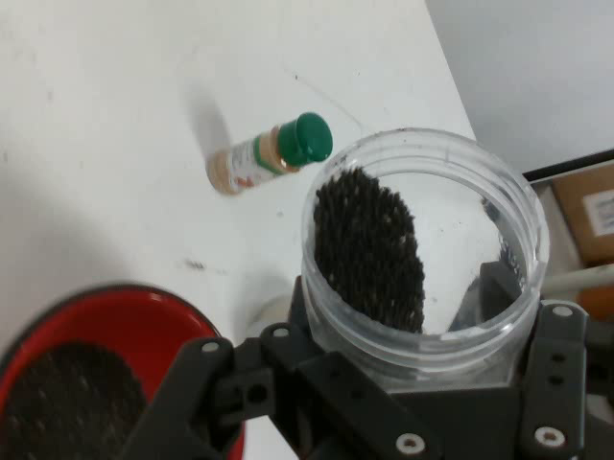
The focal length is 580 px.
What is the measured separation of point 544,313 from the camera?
14.7 cm

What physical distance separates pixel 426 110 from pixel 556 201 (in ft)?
2.438

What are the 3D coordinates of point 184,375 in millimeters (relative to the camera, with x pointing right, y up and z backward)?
(-27, -32, -126)

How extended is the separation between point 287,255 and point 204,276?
0.310 ft

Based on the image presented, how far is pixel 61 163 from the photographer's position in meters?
0.365

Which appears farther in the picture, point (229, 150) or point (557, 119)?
point (557, 119)

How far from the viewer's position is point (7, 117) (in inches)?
13.57

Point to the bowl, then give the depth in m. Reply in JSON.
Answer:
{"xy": [143, 316], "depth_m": 0.335}

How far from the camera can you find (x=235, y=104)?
492 mm

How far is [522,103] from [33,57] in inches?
39.00

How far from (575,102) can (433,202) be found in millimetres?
1055

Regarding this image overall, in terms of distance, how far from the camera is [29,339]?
0.886 feet

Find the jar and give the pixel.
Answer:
(422,249)

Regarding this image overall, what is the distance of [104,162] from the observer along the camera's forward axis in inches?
15.24

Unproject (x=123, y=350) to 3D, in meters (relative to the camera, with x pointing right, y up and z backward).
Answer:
(-0.111, -0.073, -0.351)

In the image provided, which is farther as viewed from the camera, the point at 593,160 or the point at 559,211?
the point at 559,211

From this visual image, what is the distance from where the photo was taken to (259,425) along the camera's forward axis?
44.3 cm

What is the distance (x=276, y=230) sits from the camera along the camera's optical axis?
0.501 metres

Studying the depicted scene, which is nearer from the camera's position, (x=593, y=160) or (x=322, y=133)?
(x=322, y=133)
